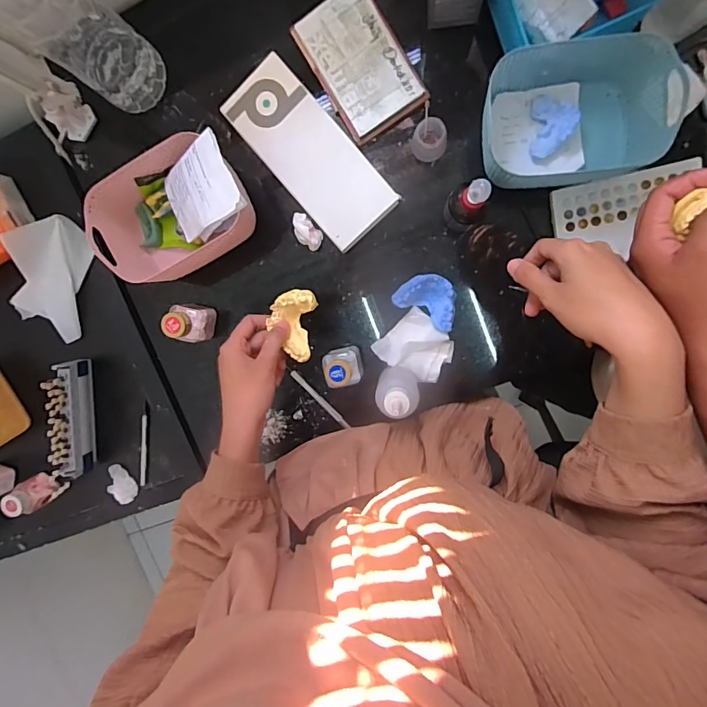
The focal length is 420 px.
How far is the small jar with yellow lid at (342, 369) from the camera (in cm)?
50.1
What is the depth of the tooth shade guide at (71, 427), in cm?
63.0
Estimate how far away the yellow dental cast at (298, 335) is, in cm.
44.5
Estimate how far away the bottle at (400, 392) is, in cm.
47.0
